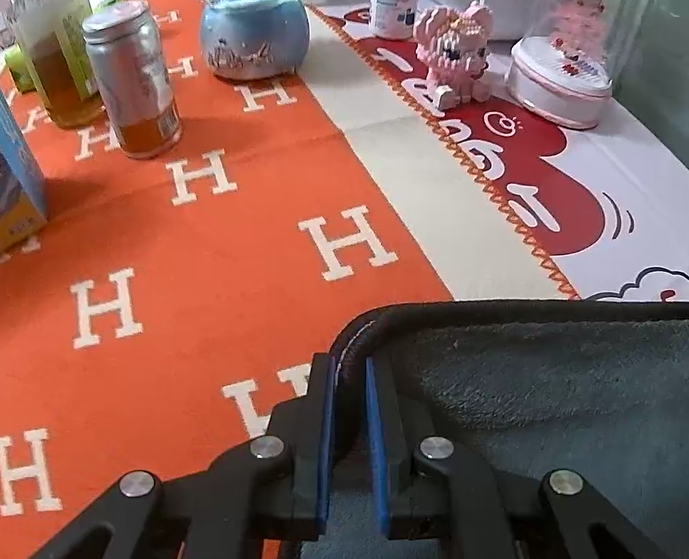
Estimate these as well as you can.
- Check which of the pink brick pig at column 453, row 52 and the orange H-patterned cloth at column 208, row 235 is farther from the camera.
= pink brick pig
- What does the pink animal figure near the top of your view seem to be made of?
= It seems to be made of small plastic building bricks.
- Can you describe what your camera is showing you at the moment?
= My dark gripper jaws, with blue inner edges, are over the rounded corner of a dark grey cloth or mat. Beyond it is an orange cloth with cream H letters, holding a silver can-shaped container, a container of amber liquid and a blue jar. At the upper right, a pink blocky animal figure and a round white container with pink trim sit near a red and white printed area.
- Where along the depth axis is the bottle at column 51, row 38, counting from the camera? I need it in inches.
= 9.3
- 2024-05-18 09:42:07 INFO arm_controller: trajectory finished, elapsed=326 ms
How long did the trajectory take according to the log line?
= 326 ms
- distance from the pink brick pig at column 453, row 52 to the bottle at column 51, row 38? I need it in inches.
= 13.0
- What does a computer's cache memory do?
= It keeps frequently used data close to the processor so it can be reached faster.
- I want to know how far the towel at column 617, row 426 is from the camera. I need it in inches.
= 6.1
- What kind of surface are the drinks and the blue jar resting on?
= They are resting on a surface covered by an orange cloth patterned with cream letter H's.
